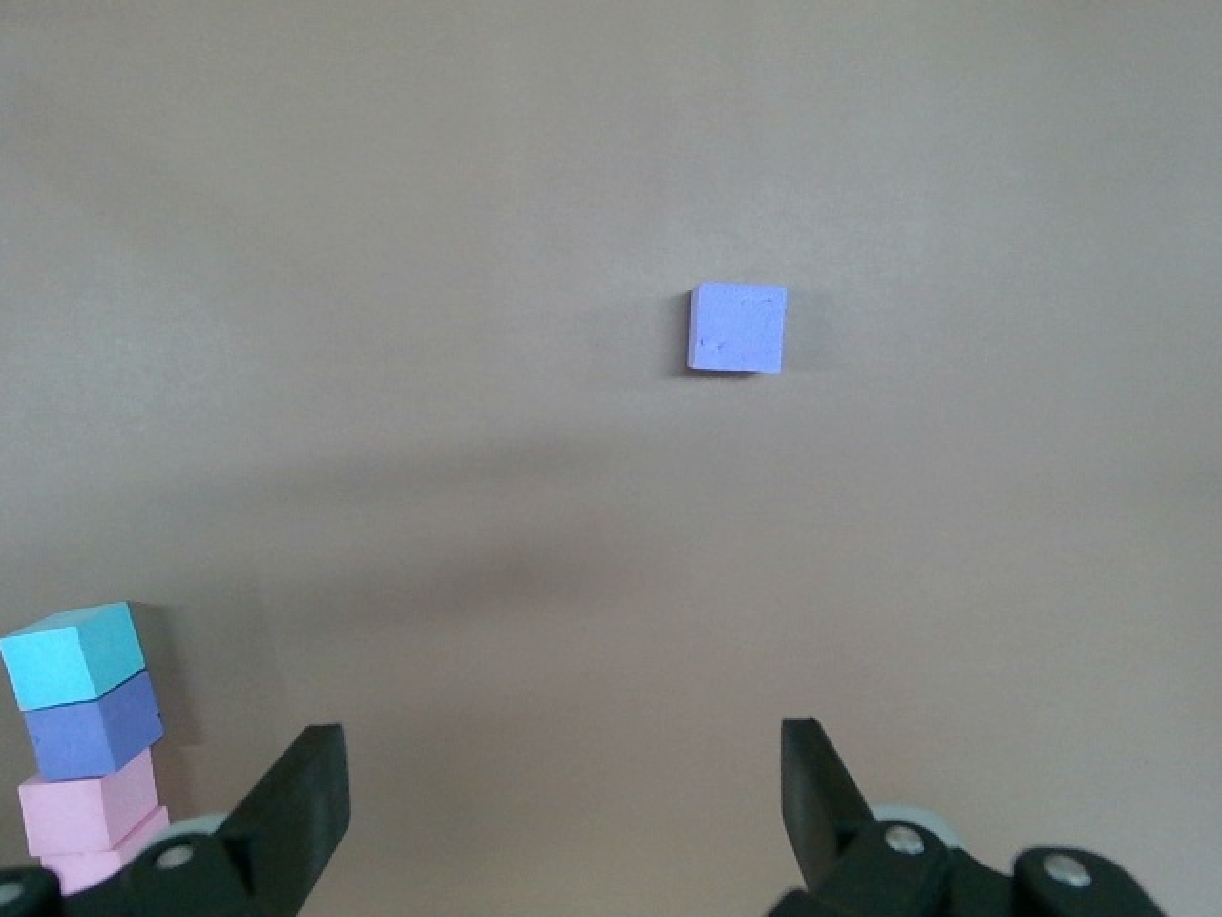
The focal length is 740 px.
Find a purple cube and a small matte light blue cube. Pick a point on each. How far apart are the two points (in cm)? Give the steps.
Purple cube: pixel (83, 740), depth ≈ 54.6 cm
Small matte light blue cube: pixel (736, 316), depth ≈ 50.9 cm
Difference in the image plane ≈ 57.1 cm
Depth difference = 54.6 - 50.9 = 3.7 cm
Distance = sqrt(difference in the image plane^2 + depth difference^2) = sqrt(57.1^2 + 3.7^2) = 57.2 cm
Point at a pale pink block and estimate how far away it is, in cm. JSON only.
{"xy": [73, 816], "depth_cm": 54.9}
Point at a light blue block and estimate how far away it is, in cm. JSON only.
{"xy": [69, 658], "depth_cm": 53.7}
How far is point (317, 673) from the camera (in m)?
0.612
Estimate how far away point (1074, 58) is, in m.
0.537
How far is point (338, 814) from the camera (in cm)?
16.8
